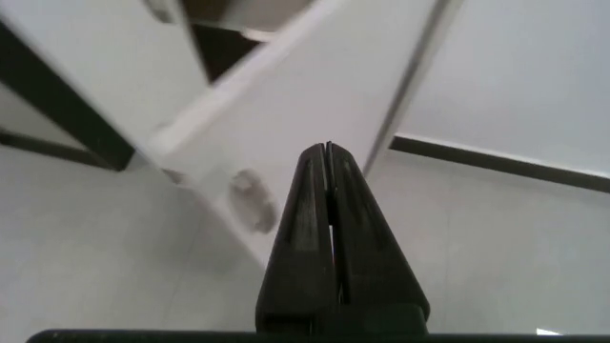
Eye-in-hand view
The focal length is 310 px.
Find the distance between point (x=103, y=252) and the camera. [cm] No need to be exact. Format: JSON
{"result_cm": 88}
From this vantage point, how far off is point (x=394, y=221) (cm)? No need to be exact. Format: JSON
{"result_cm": 86}
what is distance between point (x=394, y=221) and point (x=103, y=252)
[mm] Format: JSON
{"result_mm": 821}
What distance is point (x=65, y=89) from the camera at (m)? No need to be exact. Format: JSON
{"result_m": 0.75}
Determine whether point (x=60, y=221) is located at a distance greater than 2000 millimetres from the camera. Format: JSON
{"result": false}
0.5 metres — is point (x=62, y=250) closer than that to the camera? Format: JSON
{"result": false}
